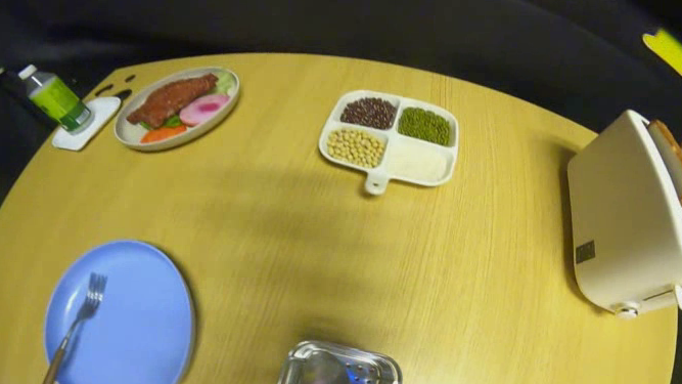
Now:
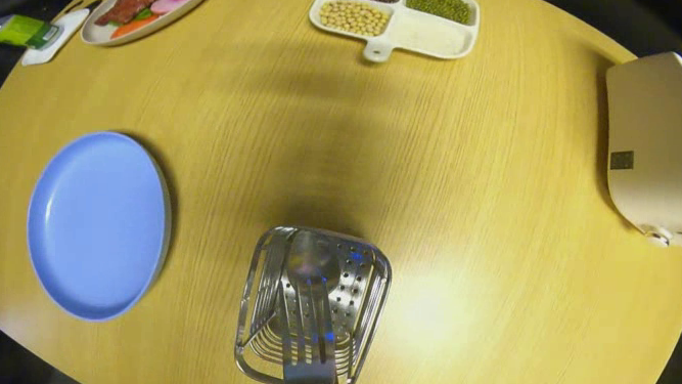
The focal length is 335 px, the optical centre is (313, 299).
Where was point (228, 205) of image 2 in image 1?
[246, 326]
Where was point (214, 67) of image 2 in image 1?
[235, 195]
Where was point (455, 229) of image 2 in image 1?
[447, 344]
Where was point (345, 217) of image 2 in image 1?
[351, 342]
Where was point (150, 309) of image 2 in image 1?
out of view
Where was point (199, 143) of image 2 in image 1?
[222, 267]
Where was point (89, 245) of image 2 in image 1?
[107, 348]
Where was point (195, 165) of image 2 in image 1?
[218, 286]
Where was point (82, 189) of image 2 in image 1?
[105, 294]
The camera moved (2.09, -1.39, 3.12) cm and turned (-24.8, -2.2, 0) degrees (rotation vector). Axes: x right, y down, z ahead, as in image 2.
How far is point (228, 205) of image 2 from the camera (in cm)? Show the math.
In image 1: (246, 326)
Lens distortion: too large to triangulate
Estimated depth ~ 27.4 cm
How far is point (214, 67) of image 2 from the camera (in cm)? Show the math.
In image 1: (235, 195)
Lens distortion: too large to triangulate
Estimated depth ~ 24.2 cm
